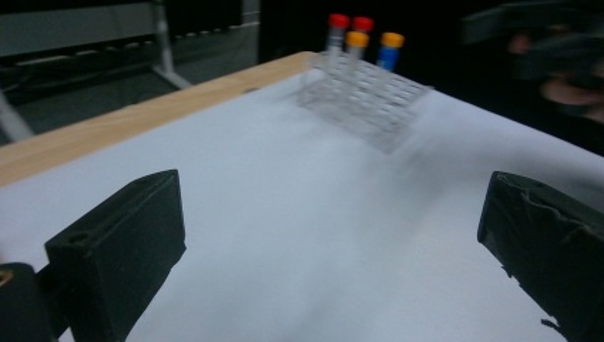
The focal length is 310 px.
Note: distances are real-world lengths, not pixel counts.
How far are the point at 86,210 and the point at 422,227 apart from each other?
0.316 meters

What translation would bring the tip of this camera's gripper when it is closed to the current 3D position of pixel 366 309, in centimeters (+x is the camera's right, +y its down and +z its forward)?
(4.0, 9.9, 12.4)

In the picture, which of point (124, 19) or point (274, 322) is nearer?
point (274, 322)

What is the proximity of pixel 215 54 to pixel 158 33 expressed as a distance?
1.833 feet

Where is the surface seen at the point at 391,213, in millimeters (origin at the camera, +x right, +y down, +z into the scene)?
(92, 43, 320)

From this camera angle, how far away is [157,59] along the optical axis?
1.928 metres

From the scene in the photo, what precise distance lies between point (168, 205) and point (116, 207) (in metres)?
0.014

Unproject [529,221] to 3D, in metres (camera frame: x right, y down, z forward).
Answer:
(0.052, 0.012, 0.071)

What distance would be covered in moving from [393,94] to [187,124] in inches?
10.25

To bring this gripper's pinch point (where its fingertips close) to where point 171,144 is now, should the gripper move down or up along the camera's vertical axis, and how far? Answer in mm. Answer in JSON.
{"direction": "up", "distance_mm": 39}

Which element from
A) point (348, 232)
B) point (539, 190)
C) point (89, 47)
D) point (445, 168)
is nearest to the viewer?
point (539, 190)

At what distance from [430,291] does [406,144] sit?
21.8cm

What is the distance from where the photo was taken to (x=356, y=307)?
23.8cm

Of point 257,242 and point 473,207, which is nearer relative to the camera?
point 257,242

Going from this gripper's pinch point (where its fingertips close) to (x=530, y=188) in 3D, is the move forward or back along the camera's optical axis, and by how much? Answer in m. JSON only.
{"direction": "back", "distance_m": 0.040}

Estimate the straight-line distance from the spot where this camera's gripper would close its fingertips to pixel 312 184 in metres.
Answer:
0.225

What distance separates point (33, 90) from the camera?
149.4 cm

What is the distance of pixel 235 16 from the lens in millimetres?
2455

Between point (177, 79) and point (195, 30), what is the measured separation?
0.772 meters

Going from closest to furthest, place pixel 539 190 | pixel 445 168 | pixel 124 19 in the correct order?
1. pixel 539 190
2. pixel 445 168
3. pixel 124 19

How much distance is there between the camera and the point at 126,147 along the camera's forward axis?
343 millimetres

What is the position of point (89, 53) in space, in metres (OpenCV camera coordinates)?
(-1.287, -0.714, 1.853)

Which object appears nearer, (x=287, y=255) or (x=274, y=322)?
(x=274, y=322)

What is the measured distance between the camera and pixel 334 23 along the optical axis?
404mm

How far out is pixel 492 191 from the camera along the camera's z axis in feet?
0.267

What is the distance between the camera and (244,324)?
0.218 m

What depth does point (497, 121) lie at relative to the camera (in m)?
0.513
